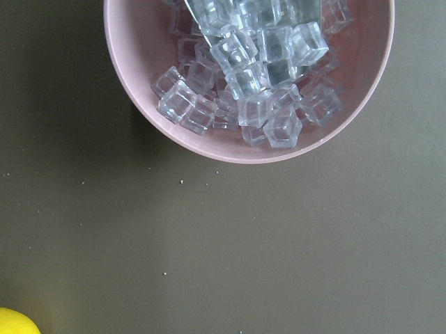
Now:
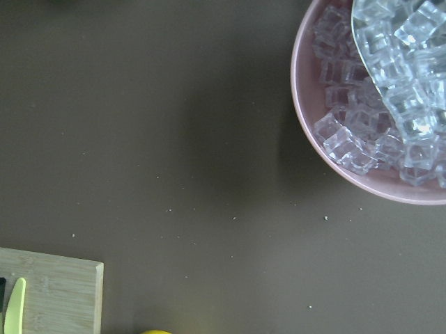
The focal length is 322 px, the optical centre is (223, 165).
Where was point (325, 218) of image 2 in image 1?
[181, 182]
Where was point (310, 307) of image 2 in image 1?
[165, 273]
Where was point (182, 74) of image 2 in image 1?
[18, 14]
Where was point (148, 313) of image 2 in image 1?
out of view
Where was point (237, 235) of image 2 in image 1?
[87, 201]
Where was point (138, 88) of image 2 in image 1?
out of view
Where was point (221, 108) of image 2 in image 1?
[65, 57]
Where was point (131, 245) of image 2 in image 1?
out of view
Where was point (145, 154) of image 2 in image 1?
out of view
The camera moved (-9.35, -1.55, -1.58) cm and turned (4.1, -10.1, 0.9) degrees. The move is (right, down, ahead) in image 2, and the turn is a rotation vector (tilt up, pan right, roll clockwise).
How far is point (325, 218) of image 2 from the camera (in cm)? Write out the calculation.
Match in image 1: (181, 182)
Lens distortion: small
With the camera's turn undone = (181, 182) rotated by (-4.1, 10.1, -0.9) degrees = (238, 205)
Disparity in x = 238 - 325 = -87 px
Pixels from centre = 238 - 223 = 15 px
Depth = (focal length × move right - pixels from centre × move ahead) / disparity = (322 × (-9.35) - 15 × (-1.58)) / (-87) = (-3010.7 - (-23.7)) / (-87) = -2987 / (-87) = 34.3 cm
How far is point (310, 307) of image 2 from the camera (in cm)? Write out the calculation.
Match in image 1: (165, 273)
Lens distortion: small
With the camera's turn undone = (165, 273) rotated by (-4.1, 10.1, -0.9) degrees = (224, 298)
Disparity in x = 224 - 310 = -86 px
Pixels from centre = 224 - 223 = 1 px
Depth = (focal length × move right - pixels from centre × move ahead) / disparity = (322 × (-9.35) - 1 × (-1.58)) / (-86) = (-3010.7 - (-1.58)) / (-86) = -3009.12 / (-86) = 35.0 cm
